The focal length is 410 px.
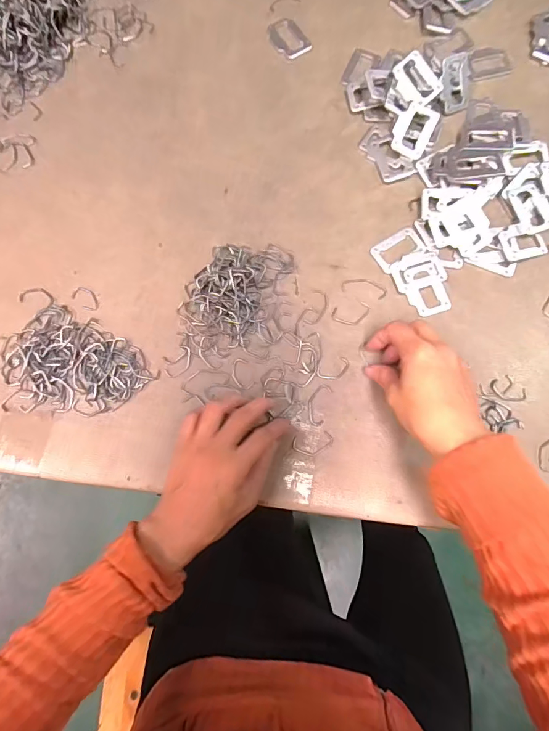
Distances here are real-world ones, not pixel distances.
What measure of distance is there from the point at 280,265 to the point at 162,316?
0.13 meters

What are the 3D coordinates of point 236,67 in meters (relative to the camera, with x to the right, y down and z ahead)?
(-0.044, -0.345, 0.469)

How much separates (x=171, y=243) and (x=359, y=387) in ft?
0.79

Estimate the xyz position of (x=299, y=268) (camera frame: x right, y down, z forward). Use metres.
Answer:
(0.025, -0.098, 0.410)

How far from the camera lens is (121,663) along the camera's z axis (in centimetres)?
48.6

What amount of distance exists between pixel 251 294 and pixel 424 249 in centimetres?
18.4

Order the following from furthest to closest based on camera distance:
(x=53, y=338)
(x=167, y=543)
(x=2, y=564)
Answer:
(x=2, y=564)
(x=53, y=338)
(x=167, y=543)

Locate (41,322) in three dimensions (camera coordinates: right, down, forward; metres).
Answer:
(-0.223, -0.042, 0.388)

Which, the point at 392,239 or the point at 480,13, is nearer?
the point at 392,239

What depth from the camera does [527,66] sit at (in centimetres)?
46.8

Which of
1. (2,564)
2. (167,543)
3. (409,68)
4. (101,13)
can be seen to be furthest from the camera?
(2,564)

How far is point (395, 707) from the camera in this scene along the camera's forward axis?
34.1 centimetres

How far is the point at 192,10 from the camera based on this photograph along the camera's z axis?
1.575ft

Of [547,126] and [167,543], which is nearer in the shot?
[167,543]

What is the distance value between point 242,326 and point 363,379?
4.96 inches

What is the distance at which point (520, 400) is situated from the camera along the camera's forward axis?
0.39 meters

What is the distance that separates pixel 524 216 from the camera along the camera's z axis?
0.42 metres

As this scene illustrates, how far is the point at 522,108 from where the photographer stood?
453 mm

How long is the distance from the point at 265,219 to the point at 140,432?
250 mm

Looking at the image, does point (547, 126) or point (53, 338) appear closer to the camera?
point (53, 338)

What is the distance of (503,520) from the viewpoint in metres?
0.25

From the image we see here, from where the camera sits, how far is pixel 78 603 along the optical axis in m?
0.29

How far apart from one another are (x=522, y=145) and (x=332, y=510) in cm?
42.3
